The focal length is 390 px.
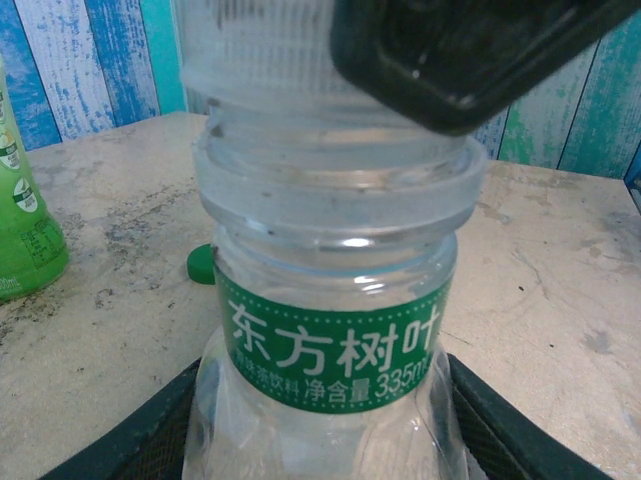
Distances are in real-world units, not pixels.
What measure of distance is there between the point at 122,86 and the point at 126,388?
0.588m

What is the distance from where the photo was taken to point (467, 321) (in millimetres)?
246

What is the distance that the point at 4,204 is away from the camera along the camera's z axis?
0.229 m

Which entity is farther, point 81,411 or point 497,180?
point 497,180

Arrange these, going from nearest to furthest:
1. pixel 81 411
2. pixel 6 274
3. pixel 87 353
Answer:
pixel 81 411
pixel 87 353
pixel 6 274

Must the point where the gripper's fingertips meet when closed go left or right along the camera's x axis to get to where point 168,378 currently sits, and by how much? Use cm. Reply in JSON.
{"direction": "left", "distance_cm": 8.1}

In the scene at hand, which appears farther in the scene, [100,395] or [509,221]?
[509,221]

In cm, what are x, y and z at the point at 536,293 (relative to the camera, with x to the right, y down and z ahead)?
(15.0, 3.7, 27.2)

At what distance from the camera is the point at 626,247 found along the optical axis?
1.078 feet

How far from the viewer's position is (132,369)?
20.7 cm

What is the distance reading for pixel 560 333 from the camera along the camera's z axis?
23.8cm

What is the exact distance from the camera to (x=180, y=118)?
679 millimetres

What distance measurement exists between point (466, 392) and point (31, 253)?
0.277m

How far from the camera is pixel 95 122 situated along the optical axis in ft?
1.982

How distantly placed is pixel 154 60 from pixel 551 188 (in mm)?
649

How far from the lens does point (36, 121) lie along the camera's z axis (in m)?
0.529

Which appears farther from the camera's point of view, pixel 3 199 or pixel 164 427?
pixel 3 199

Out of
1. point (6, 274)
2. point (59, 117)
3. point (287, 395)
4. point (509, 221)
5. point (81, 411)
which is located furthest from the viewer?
point (59, 117)

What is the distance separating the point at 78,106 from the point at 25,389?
516mm

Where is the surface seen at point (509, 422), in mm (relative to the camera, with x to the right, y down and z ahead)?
(30, 29, 62)

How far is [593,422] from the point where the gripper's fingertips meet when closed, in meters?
0.166

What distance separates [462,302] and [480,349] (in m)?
0.043

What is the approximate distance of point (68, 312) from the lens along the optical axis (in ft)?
0.801

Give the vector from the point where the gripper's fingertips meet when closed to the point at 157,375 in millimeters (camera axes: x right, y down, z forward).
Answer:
(-87, 38, 109)

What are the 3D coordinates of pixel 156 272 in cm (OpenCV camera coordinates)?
(-12.1, 2.3, 28.4)

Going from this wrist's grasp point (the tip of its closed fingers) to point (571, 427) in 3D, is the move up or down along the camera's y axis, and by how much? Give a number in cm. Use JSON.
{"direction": "down", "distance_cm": 5.5}
